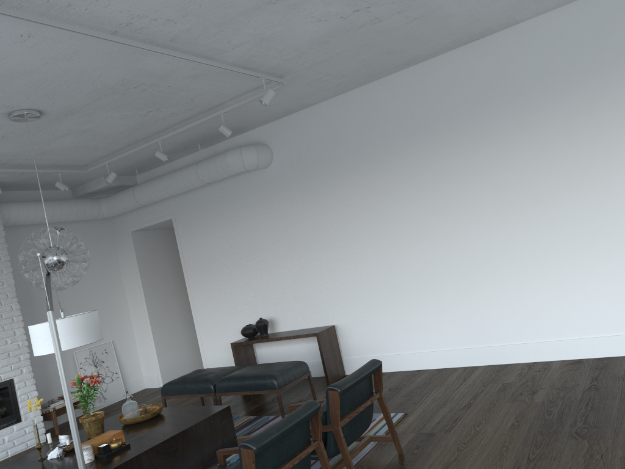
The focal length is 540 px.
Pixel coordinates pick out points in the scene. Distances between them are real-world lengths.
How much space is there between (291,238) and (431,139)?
214 centimetres

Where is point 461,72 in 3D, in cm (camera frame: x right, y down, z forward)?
(151, -163, 546)

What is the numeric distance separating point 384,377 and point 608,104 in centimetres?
350

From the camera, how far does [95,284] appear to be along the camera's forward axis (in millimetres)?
8150

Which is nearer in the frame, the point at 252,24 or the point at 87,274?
the point at 252,24

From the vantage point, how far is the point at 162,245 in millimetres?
8843

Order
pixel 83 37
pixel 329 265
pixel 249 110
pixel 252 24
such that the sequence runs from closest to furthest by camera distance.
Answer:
pixel 83 37 → pixel 252 24 → pixel 249 110 → pixel 329 265

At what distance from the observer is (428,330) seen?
233 inches

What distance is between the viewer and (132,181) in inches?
319

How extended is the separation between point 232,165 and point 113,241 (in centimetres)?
306

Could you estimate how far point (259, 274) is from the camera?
23.3ft

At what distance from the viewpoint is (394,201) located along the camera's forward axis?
5.98m

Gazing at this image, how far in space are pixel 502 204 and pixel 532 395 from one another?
1.87 metres

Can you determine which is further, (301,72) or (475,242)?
(475,242)

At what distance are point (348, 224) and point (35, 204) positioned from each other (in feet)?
13.6

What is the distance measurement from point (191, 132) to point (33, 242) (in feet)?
7.73

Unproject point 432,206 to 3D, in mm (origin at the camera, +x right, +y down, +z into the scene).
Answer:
(1275, -302, 5755)

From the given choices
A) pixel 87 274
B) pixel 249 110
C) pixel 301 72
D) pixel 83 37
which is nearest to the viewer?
pixel 83 37

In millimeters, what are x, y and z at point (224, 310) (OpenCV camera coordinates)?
(-1219, 1050, 7481)

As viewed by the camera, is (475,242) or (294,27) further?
(475,242)

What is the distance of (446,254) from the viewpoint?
18.8ft

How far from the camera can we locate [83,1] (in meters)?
3.11

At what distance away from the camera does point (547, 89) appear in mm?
5059
